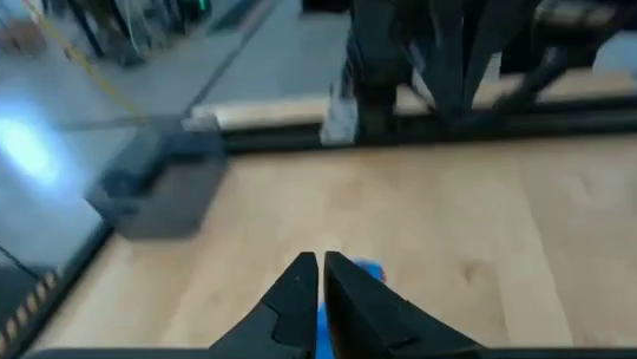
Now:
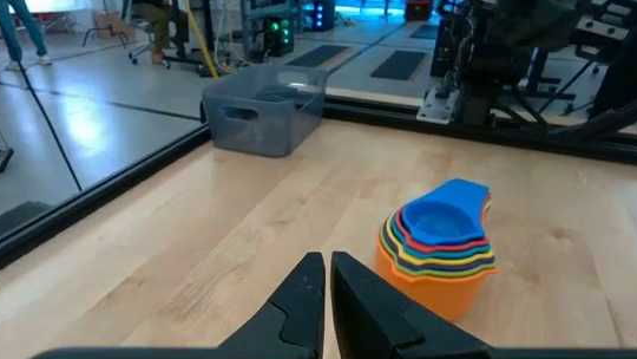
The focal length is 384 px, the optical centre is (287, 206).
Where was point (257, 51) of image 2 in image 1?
[176, 21]
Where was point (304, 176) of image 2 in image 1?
[216, 257]
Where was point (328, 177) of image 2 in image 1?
[240, 252]
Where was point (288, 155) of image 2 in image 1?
[197, 231]
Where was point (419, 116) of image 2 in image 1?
[323, 136]
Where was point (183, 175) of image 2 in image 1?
[94, 294]
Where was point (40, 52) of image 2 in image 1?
out of view
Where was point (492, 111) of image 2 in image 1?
[394, 111]
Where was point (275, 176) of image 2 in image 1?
[187, 266]
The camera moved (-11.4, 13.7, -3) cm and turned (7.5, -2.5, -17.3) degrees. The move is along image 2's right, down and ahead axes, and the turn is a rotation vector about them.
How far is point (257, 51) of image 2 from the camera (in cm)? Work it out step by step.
Match in image 1: (176, 21)
Lens distortion: small
Corrected for the turn = (176, 21) rotated by (-7.5, 2.5, 17.3) degrees = (248, 60)
Parallax in x = 248 - 257 = -9 px, too small to triangulate
Depth ≈ 465.5 cm
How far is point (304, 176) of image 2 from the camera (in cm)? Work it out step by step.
Match in image 1: (216, 257)
Lens distortion: small
Corrected for the turn = (216, 257) rotated by (-7.5, 2.5, 17.3) degrees = (212, 286)
Parallax in y = 286 - 176 = 110 px
Pixels from centre = 286 - 206 = 80 px
Depth = (focal length * move down - pixels from centre * move ahead) / parallax = (384 * 13.7 - 80 * (-3)) / 110 = (5260.8 - (-240)) / 110 = 5500.8 / 110 = 50.0 cm
